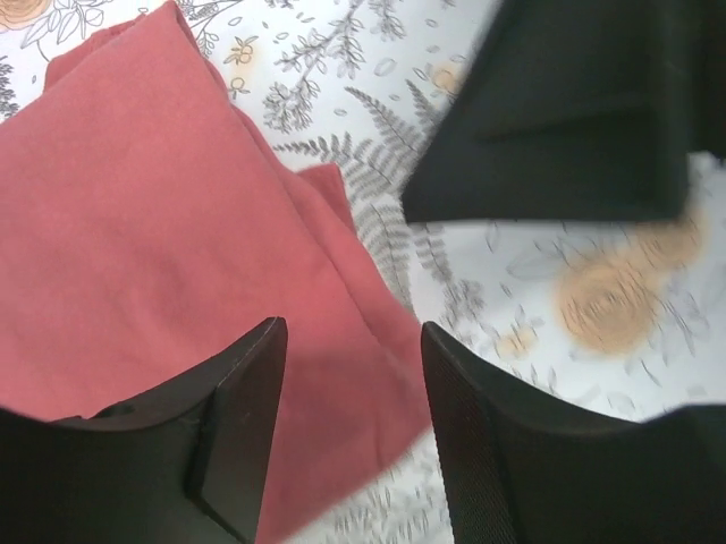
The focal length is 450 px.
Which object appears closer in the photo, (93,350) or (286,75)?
(93,350)

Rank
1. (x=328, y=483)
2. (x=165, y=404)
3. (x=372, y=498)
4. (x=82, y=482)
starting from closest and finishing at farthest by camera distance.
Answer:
(x=82, y=482) < (x=165, y=404) < (x=328, y=483) < (x=372, y=498)

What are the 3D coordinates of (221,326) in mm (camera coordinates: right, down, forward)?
(-51, 20, 173)

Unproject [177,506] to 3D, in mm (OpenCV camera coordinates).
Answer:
(-26, 34, 64)

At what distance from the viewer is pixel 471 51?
203 millimetres

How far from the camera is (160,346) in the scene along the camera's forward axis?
0.172 m

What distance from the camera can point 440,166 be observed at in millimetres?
128

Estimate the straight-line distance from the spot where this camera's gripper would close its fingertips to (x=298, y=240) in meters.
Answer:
0.046

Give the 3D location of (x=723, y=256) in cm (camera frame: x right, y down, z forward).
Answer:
(16.3, -0.9, 19.4)

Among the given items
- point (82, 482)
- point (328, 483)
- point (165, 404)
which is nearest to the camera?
point (82, 482)

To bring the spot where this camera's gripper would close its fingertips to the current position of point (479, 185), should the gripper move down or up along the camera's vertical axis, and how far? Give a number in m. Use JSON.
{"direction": "up", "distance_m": 0.043}

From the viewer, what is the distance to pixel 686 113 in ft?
0.248

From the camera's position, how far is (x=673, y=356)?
0.192 metres

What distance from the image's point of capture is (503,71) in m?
0.106

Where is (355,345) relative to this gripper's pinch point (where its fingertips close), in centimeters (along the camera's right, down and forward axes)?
(0.2, 0.9, 2.4)

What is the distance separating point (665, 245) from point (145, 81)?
235 millimetres

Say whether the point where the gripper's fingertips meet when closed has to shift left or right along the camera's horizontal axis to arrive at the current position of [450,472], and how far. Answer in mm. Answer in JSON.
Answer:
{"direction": "right", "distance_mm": 24}

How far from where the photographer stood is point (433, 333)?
128 millimetres

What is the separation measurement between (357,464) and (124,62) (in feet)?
0.624

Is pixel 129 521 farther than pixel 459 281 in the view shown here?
No

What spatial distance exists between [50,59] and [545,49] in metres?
0.223

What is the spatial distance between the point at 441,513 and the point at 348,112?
0.182m

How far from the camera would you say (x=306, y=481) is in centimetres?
17.0

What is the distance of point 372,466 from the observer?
171 millimetres

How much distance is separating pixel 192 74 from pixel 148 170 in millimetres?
44

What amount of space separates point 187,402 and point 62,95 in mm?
174

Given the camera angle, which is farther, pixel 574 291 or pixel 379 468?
pixel 574 291
